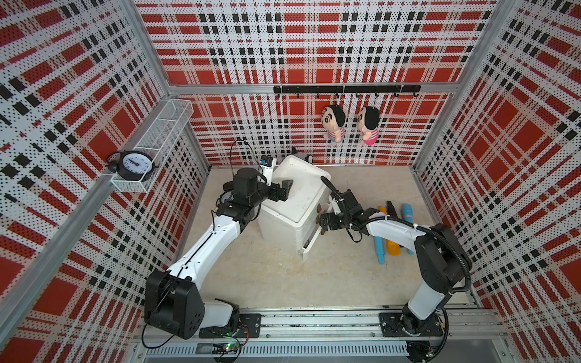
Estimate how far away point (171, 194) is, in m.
0.96
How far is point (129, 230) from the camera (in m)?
0.72
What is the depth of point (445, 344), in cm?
69.8
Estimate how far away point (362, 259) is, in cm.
90.8
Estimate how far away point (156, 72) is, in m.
0.84
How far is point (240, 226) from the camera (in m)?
0.57
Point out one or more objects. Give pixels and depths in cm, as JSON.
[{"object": "aluminium base rail", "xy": [352, 336], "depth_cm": 73.5}, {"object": "black clock in basket", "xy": [135, 165], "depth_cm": 65.0}, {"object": "boy doll striped shirt", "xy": [333, 117], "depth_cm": 92.9}, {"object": "black hook rail", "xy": [395, 89], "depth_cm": 90.6}, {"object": "white wire basket shelf", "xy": [158, 139], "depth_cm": 80.2}, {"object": "boy doll pink shirt", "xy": [369, 117], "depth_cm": 95.4}]
